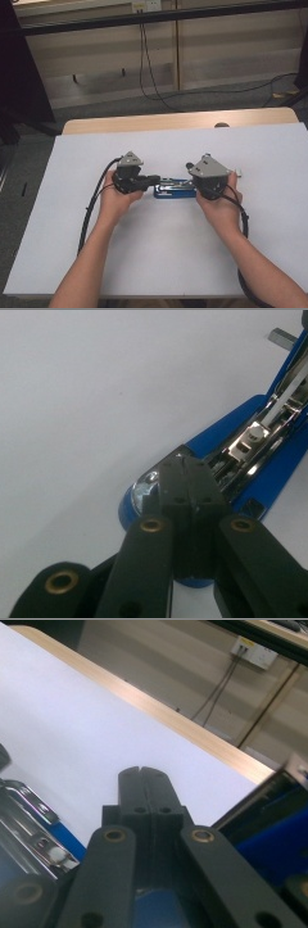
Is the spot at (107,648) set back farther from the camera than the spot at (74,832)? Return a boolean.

True

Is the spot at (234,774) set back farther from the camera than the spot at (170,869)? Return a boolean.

True

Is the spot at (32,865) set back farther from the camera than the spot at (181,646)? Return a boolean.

False

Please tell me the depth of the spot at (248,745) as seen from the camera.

Roughly 1449 millimeters

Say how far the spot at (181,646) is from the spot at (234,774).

Roughly 1162 millimeters

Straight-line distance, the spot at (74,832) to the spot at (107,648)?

Roughly 1464 millimeters

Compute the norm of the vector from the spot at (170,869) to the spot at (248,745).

Roughly 1455 millimeters

